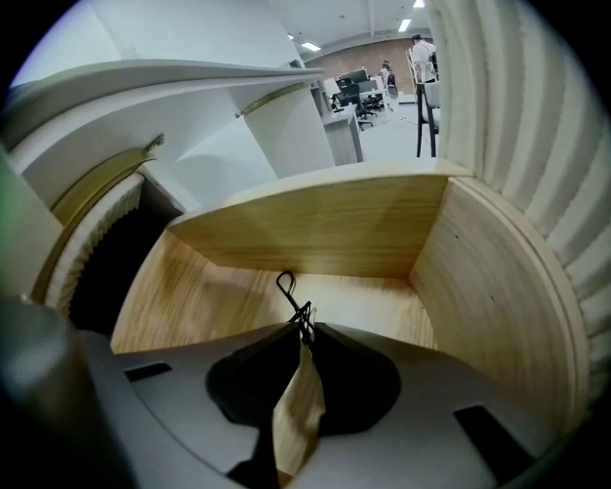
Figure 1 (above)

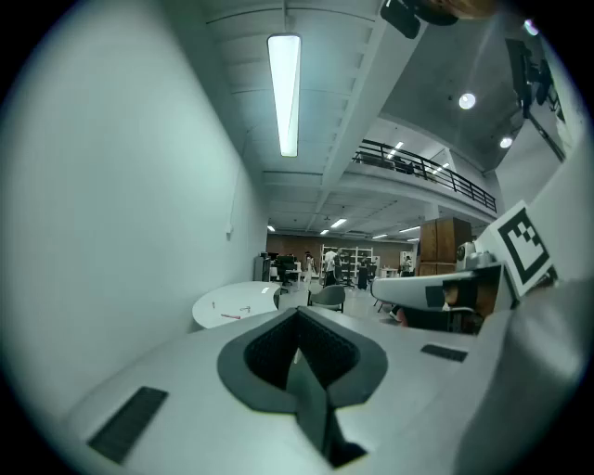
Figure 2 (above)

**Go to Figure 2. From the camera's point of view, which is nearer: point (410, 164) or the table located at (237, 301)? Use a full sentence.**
Checking point (410, 164) against the table located at (237, 301), the one with less depth is the table located at (237, 301).

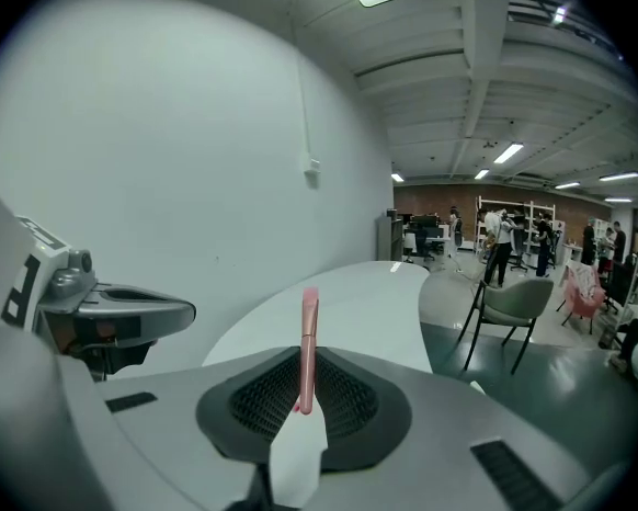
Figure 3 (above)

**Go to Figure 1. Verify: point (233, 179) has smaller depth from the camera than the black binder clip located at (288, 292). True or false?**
false

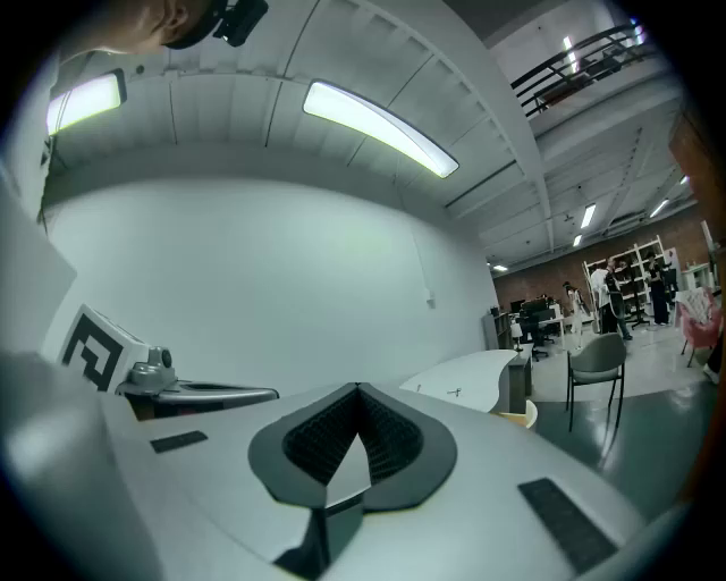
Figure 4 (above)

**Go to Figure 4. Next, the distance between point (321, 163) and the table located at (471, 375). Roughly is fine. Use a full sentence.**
The direct distance between point (321, 163) and the table located at (471, 375) works out to 1.86 meters.

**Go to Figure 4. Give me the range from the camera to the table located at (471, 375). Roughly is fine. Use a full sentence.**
The camera's distance to the table located at (471, 375) comes out to 0.91 meters.

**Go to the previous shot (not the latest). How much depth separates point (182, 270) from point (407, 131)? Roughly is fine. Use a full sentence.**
Subtracting the depth of point (182, 270) from that of point (407, 131) gives 1.98 meters.

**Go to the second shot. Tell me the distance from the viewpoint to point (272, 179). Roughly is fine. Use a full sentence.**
The camera is separated from point (272, 179) by 2.43 meters.

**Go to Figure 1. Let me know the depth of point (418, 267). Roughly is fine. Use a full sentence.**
As far as I can tell, point (418, 267) is 0.08 meters from the camera.

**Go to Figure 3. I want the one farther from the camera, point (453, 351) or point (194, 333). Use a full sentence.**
Of the two, point (453, 351) and point (194, 333), the farther is point (453, 351).

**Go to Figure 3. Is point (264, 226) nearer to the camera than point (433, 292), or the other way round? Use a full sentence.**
Depth-wise, of point (433, 292) and point (264, 226), the nearer is point (264, 226).

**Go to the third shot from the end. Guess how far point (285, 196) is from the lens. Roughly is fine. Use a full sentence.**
Measured from the camera, point (285, 196) is 3.49 meters away.

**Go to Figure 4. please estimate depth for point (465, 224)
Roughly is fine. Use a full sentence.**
Relative to the camera, point (465, 224) sits at a depth of 2.37 meters.

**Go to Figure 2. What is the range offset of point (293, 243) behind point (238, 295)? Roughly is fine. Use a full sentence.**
From the viewpoint, point (293, 243) is farther than point (238, 295) by approximately 4.51 meters.

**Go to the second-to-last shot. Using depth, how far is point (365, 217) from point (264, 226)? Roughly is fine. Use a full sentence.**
The real-world distance between point (365, 217) and point (264, 226) is approximately 1.05 meters.

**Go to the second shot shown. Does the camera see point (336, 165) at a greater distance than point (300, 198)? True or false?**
false

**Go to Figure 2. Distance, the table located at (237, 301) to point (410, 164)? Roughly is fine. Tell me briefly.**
Straight-line distance, the table located at (237, 301) to point (410, 164): 4.39 meters.

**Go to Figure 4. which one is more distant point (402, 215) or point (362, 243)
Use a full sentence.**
Comparing point (402, 215) with point (362, 243), the object at greater depth is point (402, 215).

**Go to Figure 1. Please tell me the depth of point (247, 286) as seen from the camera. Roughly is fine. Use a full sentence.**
Relative to the camera, point (247, 286) sits at a depth of 0.17 meters.

